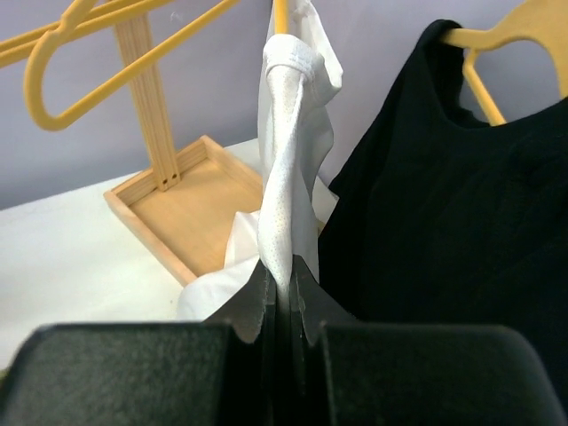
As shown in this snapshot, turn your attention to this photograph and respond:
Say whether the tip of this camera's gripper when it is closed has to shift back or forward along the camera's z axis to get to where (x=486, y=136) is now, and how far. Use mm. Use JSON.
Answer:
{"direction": "forward", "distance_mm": 43}

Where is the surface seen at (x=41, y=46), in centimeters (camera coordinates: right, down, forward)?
(-17.9, -12.4, 25.0)

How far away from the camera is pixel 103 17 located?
1.260 feet

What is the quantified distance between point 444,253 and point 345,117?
1.466 ft

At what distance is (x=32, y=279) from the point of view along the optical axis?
57.5 cm

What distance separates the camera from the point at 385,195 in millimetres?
297

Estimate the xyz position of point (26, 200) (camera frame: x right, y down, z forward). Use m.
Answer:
(-0.548, -0.035, 0.720)

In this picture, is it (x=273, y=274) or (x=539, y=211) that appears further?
(x=539, y=211)

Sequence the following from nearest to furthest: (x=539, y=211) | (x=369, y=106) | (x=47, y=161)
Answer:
(x=539, y=211)
(x=369, y=106)
(x=47, y=161)

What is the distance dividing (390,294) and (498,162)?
12.2 cm

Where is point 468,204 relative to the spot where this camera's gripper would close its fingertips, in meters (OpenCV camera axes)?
(0.097, -0.026, 0.032)

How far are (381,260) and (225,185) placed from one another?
0.49 meters

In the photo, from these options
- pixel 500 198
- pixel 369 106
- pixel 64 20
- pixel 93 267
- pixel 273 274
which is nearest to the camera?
pixel 273 274

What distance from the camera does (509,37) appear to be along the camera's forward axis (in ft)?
0.67

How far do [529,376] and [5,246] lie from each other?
779 mm

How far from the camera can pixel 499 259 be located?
0.490ft

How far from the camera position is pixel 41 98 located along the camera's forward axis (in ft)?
0.87

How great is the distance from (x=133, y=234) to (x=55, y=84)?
285 mm

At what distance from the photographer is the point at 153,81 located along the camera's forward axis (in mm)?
532

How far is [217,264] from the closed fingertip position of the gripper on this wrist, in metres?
0.48

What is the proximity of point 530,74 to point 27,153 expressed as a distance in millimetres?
778

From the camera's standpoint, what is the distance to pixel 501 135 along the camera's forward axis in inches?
6.99

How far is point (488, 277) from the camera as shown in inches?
5.94

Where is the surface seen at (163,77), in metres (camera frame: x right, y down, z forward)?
(-0.235, -0.265, 0.657)

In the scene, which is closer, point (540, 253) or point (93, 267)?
point (540, 253)

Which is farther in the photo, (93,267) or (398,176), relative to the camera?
(93,267)

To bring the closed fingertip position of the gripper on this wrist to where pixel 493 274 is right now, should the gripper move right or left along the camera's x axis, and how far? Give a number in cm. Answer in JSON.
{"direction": "right", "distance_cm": 9.1}
